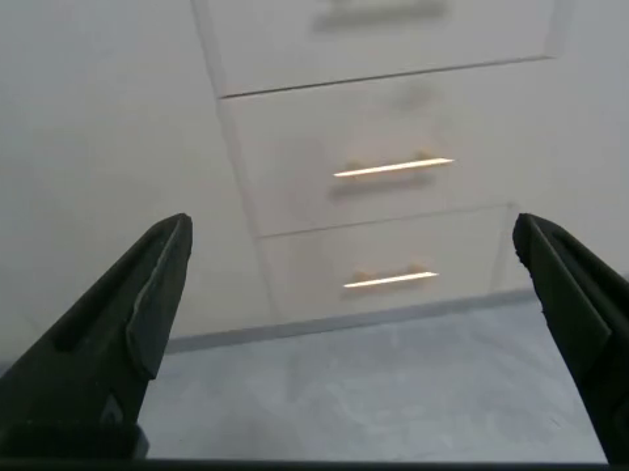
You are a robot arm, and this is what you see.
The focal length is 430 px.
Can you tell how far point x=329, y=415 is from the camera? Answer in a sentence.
Along the camera's viewing axis, point x=329, y=415 is 71.0 cm out.
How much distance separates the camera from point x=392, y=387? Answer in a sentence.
The estimated depth of point x=392, y=387 from the camera is 72.8 cm.
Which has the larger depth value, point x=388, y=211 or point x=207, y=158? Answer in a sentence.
Measured from the camera, the farther of point x=388, y=211 and point x=207, y=158 is point x=388, y=211.
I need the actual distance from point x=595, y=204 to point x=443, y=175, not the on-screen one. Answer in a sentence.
The real-world distance between point x=595, y=204 and point x=443, y=175 is approximately 28.9 cm.
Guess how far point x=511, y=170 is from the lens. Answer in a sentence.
Point x=511, y=170 lies at roughly 61.4 cm from the camera.
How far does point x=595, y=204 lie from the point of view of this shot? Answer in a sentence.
The range from the camera to point x=595, y=204 is 68.3 cm.
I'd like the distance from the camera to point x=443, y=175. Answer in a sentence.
Relative to the camera, point x=443, y=175 sits at a depth of 60.5 cm.
